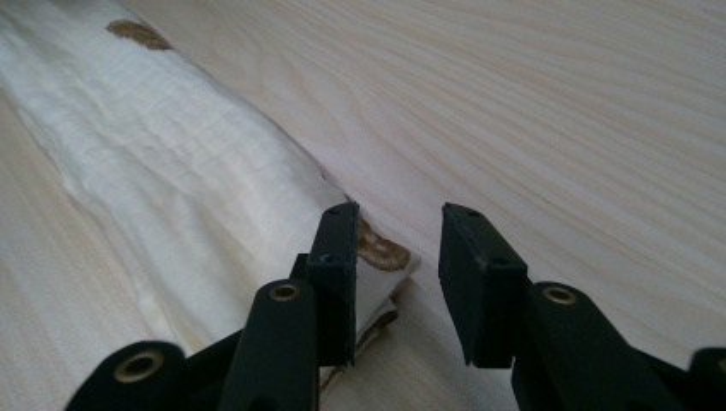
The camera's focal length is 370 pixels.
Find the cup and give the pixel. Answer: I can't spot any cup.
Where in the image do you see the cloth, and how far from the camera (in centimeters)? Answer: (172, 197), 13.1 cm
